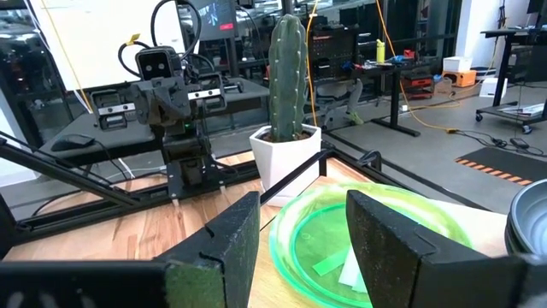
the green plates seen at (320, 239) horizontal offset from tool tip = right by 2.5 cm
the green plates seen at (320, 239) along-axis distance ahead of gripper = 11.0 cm
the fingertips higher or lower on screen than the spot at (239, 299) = higher
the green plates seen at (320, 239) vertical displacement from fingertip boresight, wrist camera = down by 10.2 cm
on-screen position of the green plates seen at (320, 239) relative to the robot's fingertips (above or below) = below
